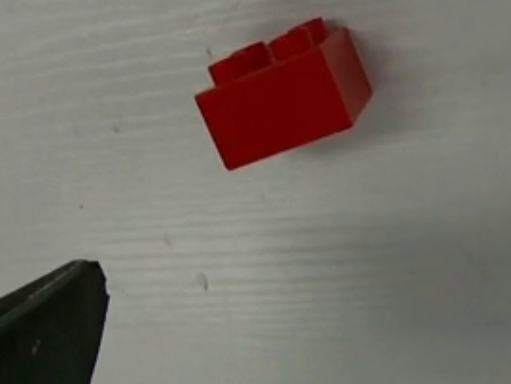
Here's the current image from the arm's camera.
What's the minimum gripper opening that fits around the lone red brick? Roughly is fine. ~4 cm.
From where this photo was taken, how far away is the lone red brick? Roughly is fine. ~16 cm.
